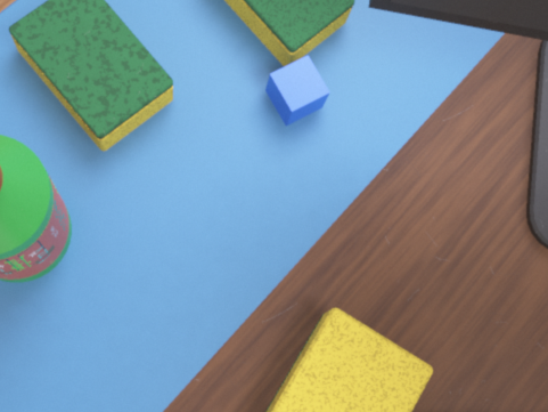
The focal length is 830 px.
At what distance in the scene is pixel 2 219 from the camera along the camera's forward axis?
421 mm

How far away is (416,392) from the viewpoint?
19.87 inches

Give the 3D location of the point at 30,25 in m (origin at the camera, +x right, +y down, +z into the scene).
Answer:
(-0.156, -0.115, 0.532)

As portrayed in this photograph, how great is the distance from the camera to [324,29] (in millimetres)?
561

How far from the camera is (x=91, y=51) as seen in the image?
1.748 feet

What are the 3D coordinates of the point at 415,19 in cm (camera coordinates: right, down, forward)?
(10.2, -13.4, 60.2)

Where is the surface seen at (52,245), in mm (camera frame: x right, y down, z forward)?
(-131, 24, 490)

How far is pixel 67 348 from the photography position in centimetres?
52.0

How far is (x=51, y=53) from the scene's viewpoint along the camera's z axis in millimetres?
529

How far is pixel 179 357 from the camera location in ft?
1.730

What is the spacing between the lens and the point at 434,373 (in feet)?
1.785

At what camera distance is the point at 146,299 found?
20.99 inches
